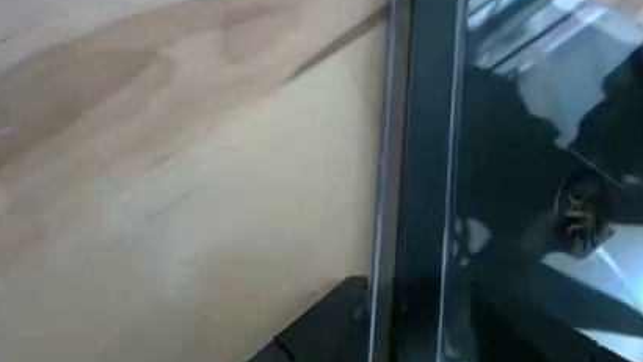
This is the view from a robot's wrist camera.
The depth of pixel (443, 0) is 12 centimetres.
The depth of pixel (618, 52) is 16 centimetres.
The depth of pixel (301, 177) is 10 centimetres.
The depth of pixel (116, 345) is 8 centimetres.
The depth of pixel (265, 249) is 9 centimetres.
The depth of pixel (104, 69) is 8 centimetres.
